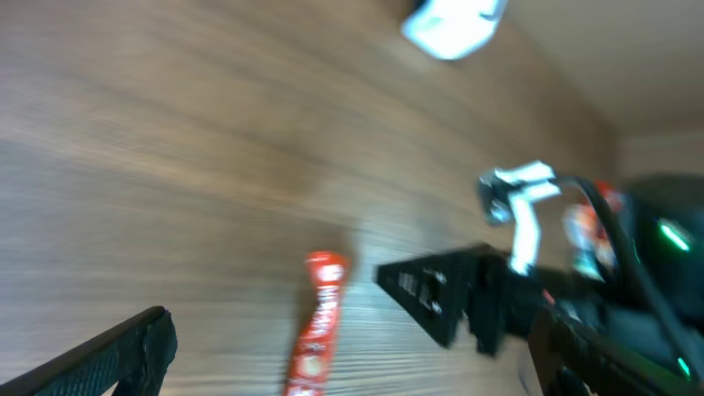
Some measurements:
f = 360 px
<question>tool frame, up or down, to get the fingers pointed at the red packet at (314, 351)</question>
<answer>Down.</answer>
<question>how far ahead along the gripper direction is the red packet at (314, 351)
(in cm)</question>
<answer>15.5cm.</answer>
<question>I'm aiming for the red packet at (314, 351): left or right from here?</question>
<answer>Left.</answer>
